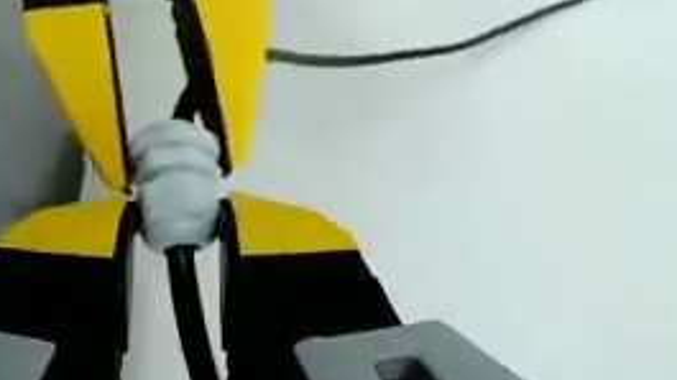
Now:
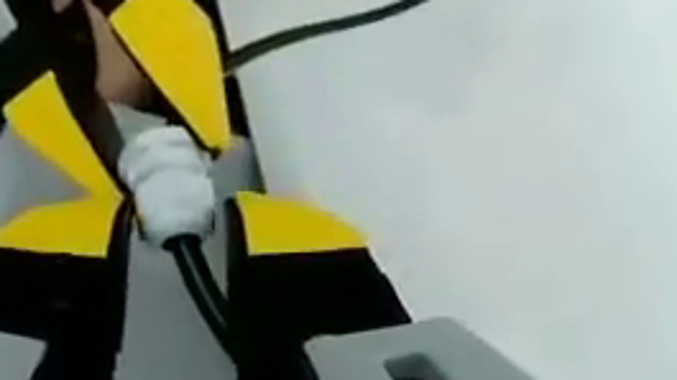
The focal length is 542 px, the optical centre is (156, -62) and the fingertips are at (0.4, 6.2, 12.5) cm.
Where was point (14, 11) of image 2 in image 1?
out of view
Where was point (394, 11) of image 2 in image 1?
[312, 63]
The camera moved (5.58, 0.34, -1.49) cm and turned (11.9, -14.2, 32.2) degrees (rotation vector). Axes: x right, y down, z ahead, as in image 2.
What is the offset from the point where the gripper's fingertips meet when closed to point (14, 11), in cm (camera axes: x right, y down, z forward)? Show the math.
Match in image 1: out of view, so can't triangulate
Estimated depth ≈ 17.7 cm
Right of the camera ≈ -4.8 cm
Down from the camera ≈ 2.5 cm
From the fingertips = (right, down, depth) - fingertips = (-4.8, 2.5, 17.7) - (0.4, 6.2, 12.5) = (-5.2, -3.7, 5.2) cm
Between the fingers? no
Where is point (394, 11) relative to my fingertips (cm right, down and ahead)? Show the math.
Match in image 1: (312, 63)
Lens distortion: too large to triangulate
Estimated depth ≈ 33.8 cm
Right of the camera ≈ 16.0 cm
Down from the camera ≈ 4.9 cm
From the fingertips = (right, down, depth) - fingertips = (16.0, 4.9, 33.8) - (0.4, 6.2, 12.5) = (15.6, -1.3, 21.3) cm
Between the fingers? no
